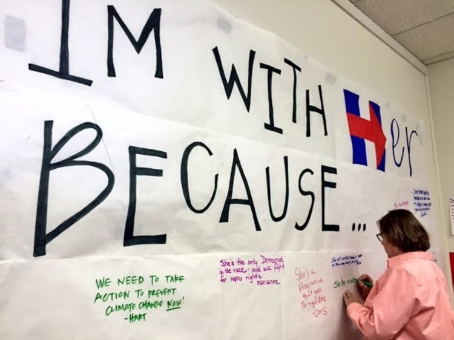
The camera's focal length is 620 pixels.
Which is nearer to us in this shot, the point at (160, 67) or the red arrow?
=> the point at (160, 67)
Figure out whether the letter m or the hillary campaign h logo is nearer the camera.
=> the letter m
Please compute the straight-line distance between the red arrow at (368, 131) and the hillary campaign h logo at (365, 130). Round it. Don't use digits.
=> four centimetres
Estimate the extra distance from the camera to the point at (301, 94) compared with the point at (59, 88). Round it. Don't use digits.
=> seventy-eight centimetres
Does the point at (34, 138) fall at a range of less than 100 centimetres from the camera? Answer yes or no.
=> no
